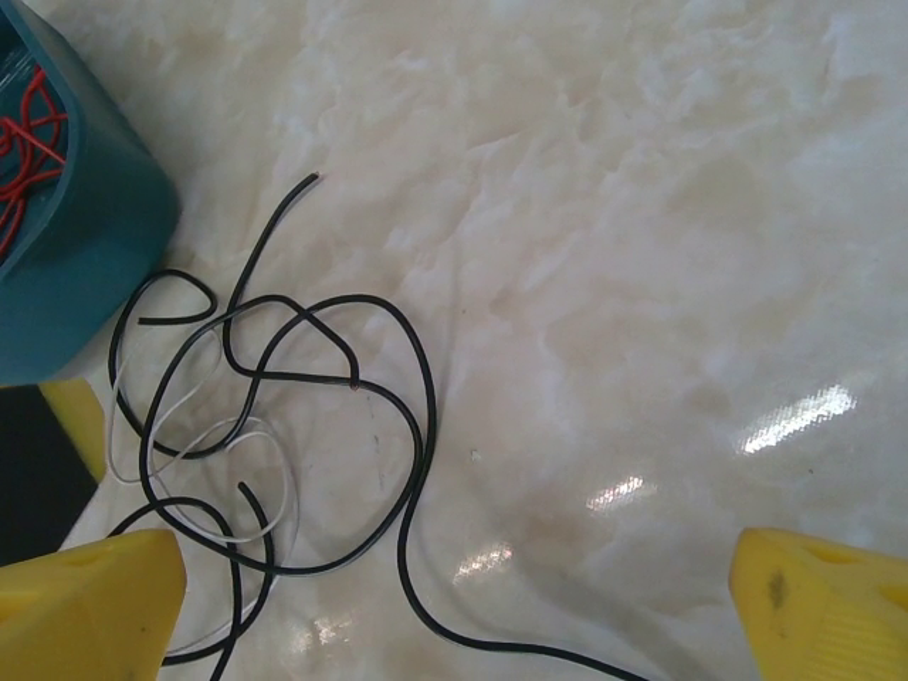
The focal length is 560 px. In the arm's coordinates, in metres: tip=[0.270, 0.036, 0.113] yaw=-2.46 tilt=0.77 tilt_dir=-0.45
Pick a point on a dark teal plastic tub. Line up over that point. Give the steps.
Dark teal plastic tub: pixel (95, 230)
Where the gripper would land: (576, 516)
Offset right in the picture ≈ -0.188 m
Offset up in the picture ≈ 0.117 m
Picture right, in the arm's axes = (cos(yaw), sin(yaw)) = (cos(-2.46), sin(-2.46)) = (-0.777, -0.630)
Picture up, in the arm's axes = (-sin(yaw), cos(yaw)) = (0.630, -0.777)
Move = offset right · picture right + offset up · picture up = -0.188 · (-0.777, -0.630) + 0.117 · (0.630, -0.777) = (0.220, 0.028) m
New position = tip + move = (0.270, 0.036) + (0.220, 0.028) = (0.490, 0.064) m
Length of the move = √(0.220² + 0.028²) = 0.222 m
Already lined up (within 0.02 m)? 0.222 ≥ 0.02, so no
